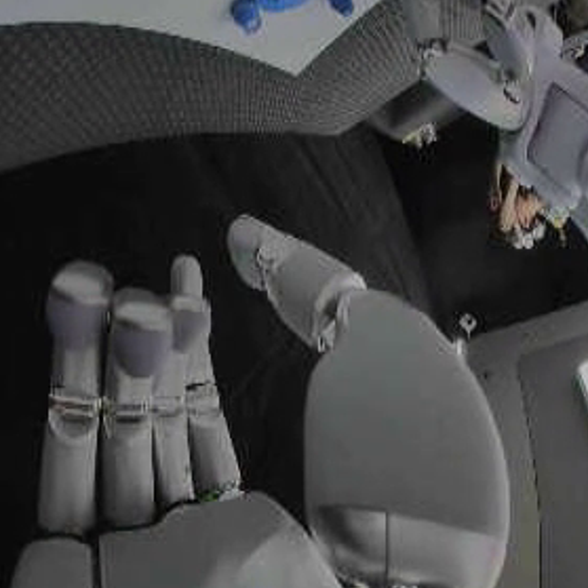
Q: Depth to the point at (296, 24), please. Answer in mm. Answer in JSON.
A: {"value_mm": 242}
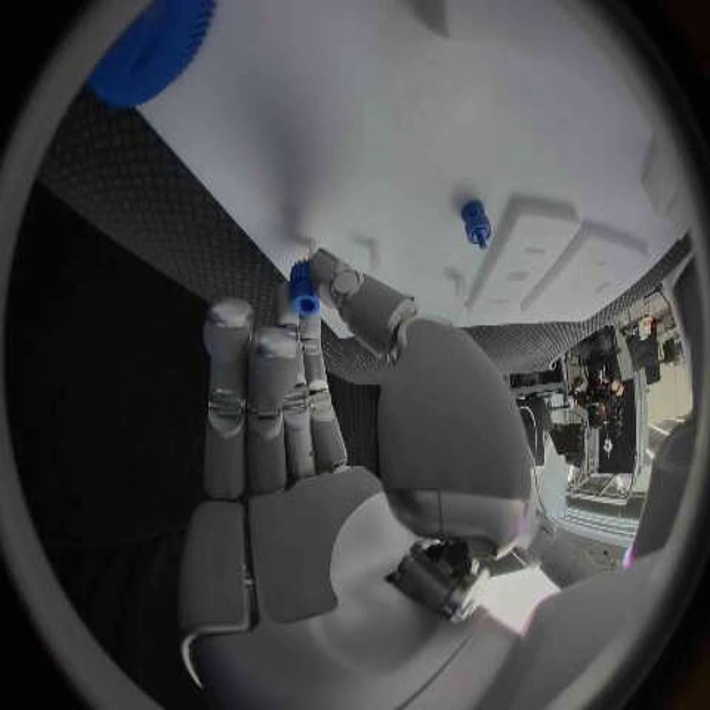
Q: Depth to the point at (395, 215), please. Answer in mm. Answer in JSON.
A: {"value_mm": 101}
